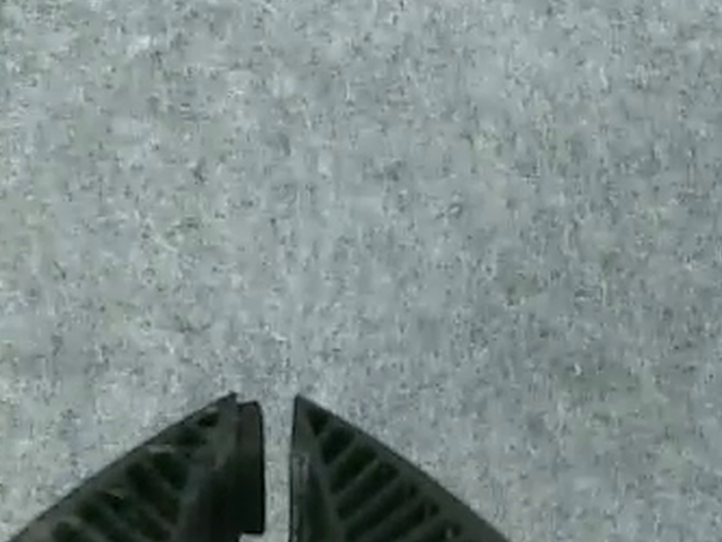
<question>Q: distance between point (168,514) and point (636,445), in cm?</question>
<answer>22.1 cm</answer>
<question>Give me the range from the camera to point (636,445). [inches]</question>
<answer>12.0 in</answer>
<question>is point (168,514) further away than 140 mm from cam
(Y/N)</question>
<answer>N</answer>
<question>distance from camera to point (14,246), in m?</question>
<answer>0.265 m</answer>
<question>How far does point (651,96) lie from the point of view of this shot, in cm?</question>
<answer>32.1 cm</answer>
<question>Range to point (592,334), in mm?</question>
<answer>305 mm</answer>
